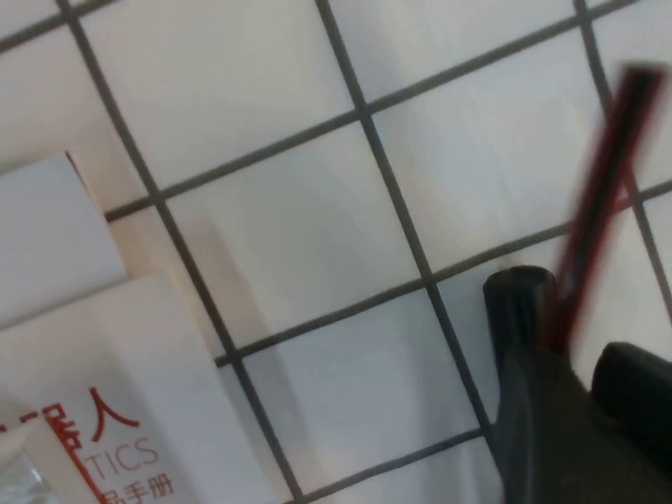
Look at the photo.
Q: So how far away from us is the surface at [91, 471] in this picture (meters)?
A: 0.141 m from the camera.
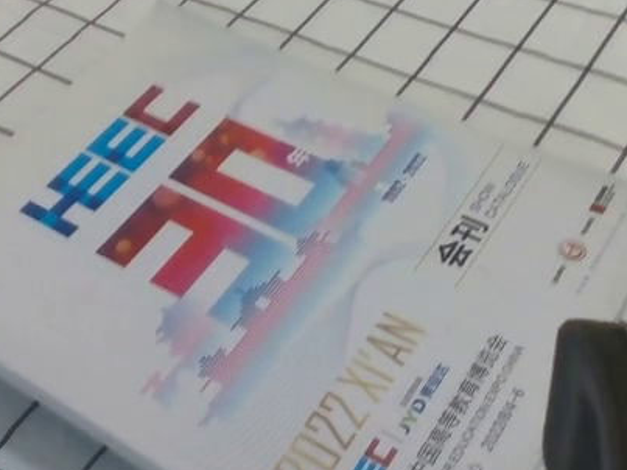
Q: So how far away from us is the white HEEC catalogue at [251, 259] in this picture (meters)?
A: 0.404 m from the camera.
